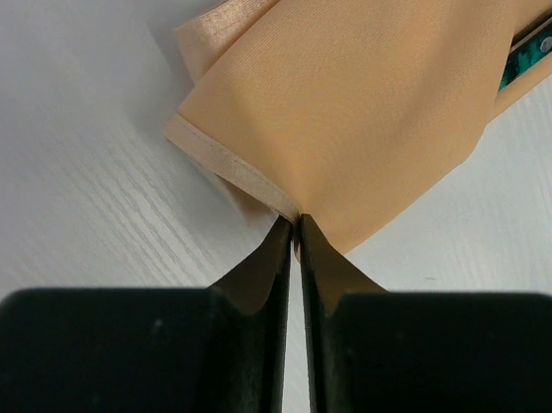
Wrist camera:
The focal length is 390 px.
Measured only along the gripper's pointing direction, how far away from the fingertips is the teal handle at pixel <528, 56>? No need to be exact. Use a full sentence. The forward offset of the teal handle at pixel <528, 56> from the gripper's fingertips along the tool axis is 55 millimetres.
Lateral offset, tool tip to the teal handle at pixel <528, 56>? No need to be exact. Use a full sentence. Relative to the jaws, the side-to-side position of the teal handle at pixel <528, 56> is 96 millimetres right.
